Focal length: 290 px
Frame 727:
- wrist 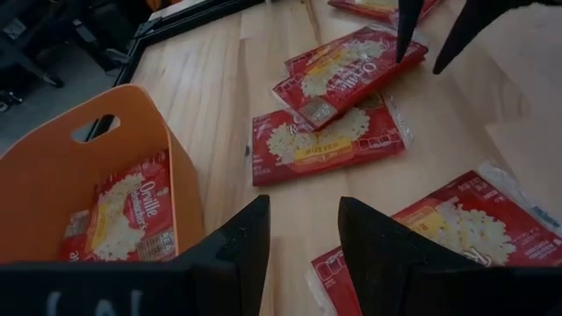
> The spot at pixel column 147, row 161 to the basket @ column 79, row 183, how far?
The estimated distance from the basket @ column 79, row 183 to the spot at pixel column 147, row 161 is 0.085 m.
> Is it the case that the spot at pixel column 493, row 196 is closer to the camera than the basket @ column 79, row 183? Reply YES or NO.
YES
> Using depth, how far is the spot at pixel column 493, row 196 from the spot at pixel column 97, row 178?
The spot at pixel column 97, row 178 lies at a distance from the spot at pixel column 493, row 196 of about 0.421 m.
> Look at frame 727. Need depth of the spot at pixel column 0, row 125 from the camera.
The camera is separated from the spot at pixel column 0, row 125 by 2.795 m.
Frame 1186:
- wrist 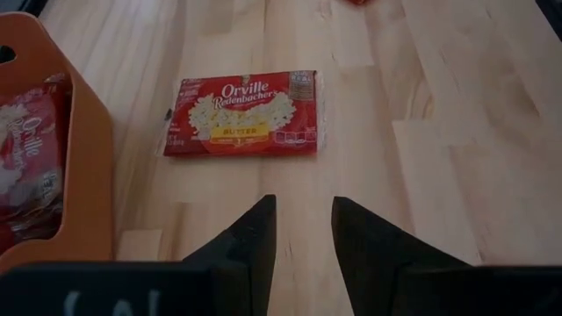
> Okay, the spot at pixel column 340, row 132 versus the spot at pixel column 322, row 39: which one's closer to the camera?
Out of the spot at pixel column 340, row 132 and the spot at pixel column 322, row 39, closest to the camera is the spot at pixel column 340, row 132.
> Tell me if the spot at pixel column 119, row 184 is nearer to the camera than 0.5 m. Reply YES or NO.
YES
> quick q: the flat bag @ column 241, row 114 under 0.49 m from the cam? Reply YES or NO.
YES
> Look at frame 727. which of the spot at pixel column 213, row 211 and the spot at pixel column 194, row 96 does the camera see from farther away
Of the spot at pixel column 213, row 211 and the spot at pixel column 194, row 96, the one farther from the camera is the spot at pixel column 194, row 96.
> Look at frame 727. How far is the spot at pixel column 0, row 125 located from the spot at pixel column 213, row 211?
The distance from the spot at pixel column 0, row 125 to the spot at pixel column 213, row 211 is 3.714 m.
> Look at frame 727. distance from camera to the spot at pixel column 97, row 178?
The spot at pixel column 97, row 178 is at a depth of 0.359 m.
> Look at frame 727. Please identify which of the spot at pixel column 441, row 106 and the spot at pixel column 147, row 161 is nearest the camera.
The spot at pixel column 441, row 106 and the spot at pixel column 147, row 161 differ in depth, and the closer of them is the spot at pixel column 441, row 106.
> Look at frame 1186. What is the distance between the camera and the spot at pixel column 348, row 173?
The z-distance from the camera to the spot at pixel column 348, row 173 is 0.269 m.
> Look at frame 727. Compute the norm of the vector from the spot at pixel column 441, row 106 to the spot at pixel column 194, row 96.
The estimated distance from the spot at pixel column 194, row 96 to the spot at pixel column 441, row 106 is 0.347 m.
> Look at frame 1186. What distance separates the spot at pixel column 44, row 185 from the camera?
The depth of the spot at pixel column 44, row 185 is 0.227 m.
